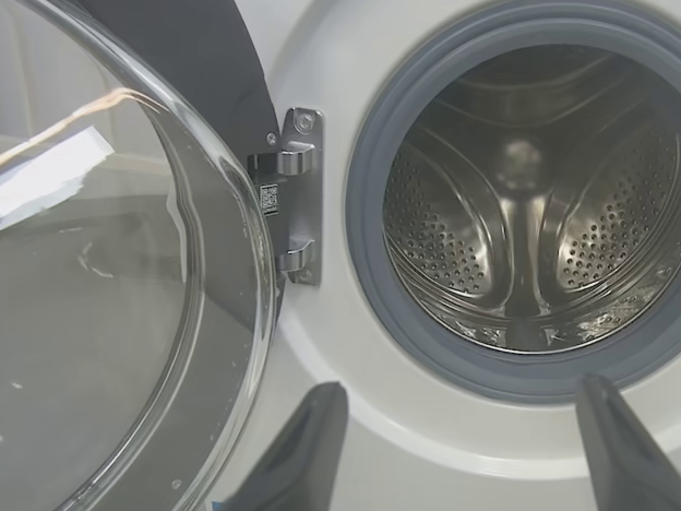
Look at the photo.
- depth of point 308,188: 16.9 inches.
- depth order point 163,102 vs point 408,344 - farther: Point 408,344.
- point 351,295 minus point 258,281 depth: 6.9 inches.
- camera distance point 545,342 minus point 90,47: 9.7 inches.
- point 258,281 to point 163,102 dist: 3.6 inches.
- point 545,342–point 308,188 distance: 10.3 inches.
- distance between point 408,344 and point 90,47: 12.5 inches.
